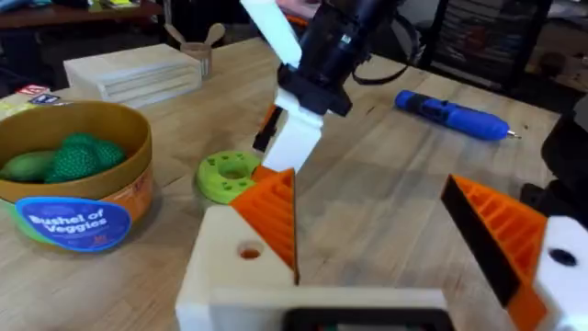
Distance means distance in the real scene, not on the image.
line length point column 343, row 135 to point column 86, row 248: 40 centimeters.
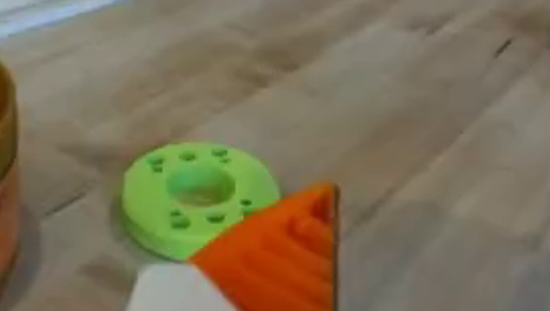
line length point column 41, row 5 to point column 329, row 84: 24 centimeters.
